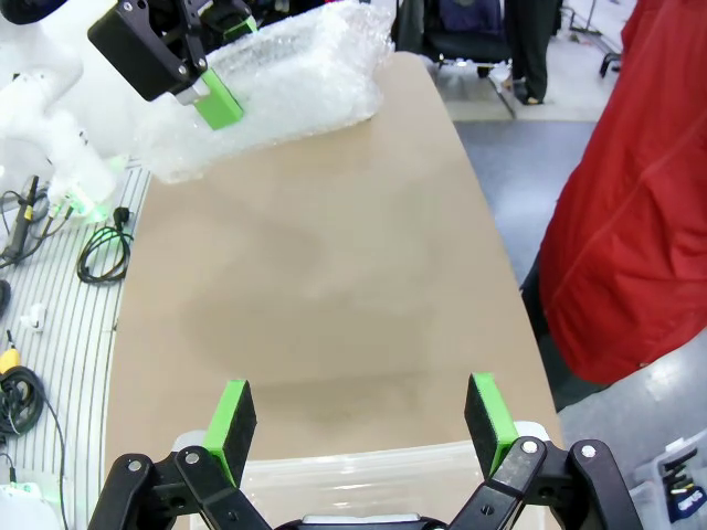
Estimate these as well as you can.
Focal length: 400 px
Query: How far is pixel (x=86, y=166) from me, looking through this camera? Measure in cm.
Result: 77.9 centimetres
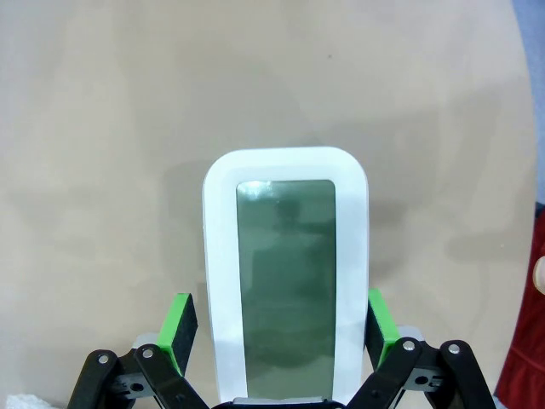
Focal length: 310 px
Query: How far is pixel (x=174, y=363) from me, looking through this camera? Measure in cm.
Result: 10.0 centimetres
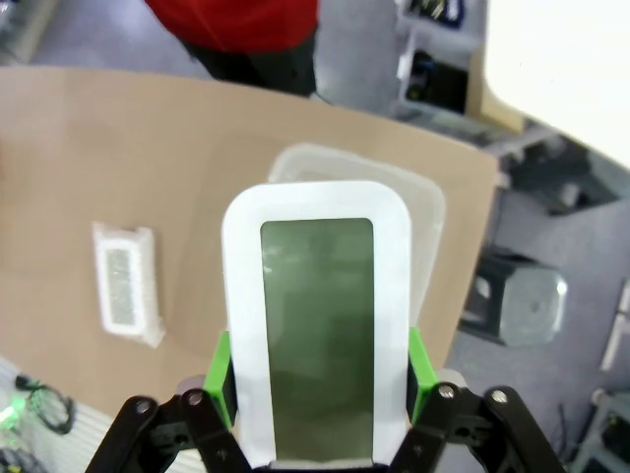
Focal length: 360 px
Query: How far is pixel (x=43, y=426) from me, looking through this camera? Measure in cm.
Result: 66.7 centimetres
